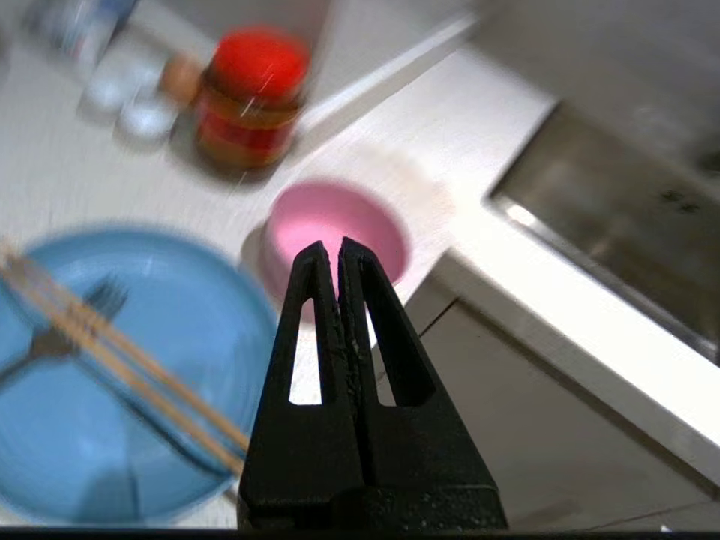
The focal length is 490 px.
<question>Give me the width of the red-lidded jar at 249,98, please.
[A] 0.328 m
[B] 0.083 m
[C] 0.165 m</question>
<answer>B</answer>
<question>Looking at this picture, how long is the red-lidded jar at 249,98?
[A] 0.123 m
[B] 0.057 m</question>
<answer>A</answer>
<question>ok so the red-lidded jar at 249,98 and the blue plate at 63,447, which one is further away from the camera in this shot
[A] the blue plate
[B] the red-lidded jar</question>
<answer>B</answer>
